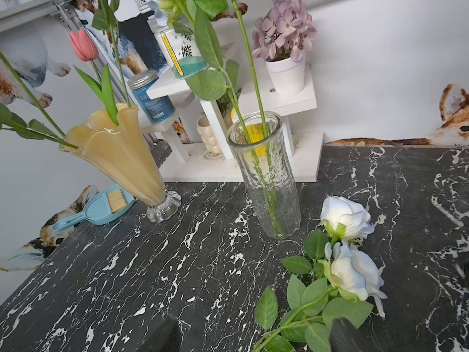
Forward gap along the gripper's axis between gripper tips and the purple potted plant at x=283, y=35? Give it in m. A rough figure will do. 0.33
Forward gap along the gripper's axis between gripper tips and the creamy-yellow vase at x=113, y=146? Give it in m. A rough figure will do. 0.33
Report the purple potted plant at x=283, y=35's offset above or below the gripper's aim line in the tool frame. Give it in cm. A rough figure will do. up 15
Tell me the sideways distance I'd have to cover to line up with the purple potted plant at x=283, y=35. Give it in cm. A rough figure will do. right 4
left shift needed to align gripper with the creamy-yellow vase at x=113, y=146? yes
